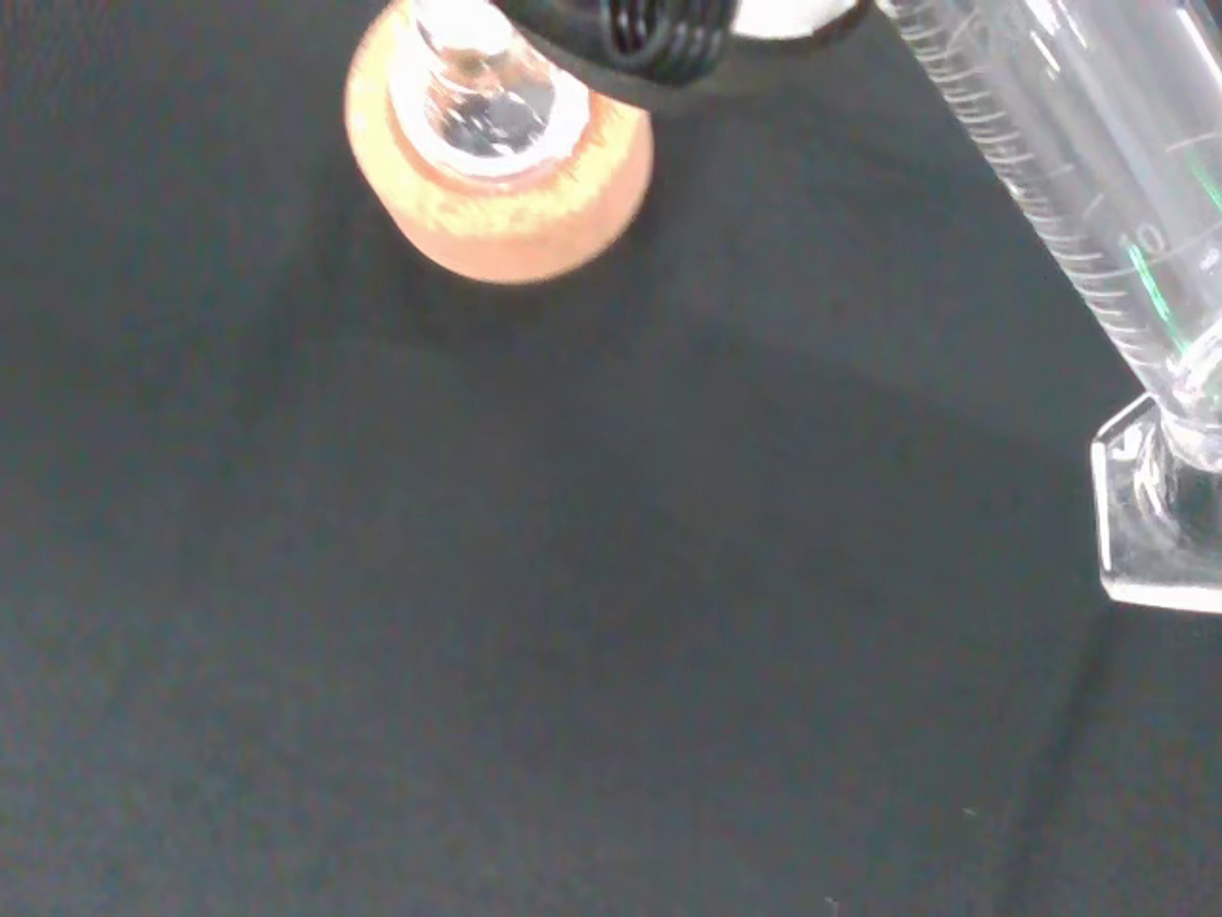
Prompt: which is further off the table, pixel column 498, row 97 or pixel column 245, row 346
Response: pixel column 498, row 97

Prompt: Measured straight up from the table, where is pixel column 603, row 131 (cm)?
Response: 3.1 cm

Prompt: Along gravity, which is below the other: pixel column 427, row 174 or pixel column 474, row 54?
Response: pixel column 427, row 174

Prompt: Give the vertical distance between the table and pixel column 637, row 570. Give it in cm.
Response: 0.0 cm

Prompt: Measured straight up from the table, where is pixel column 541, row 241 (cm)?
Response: 1.9 cm

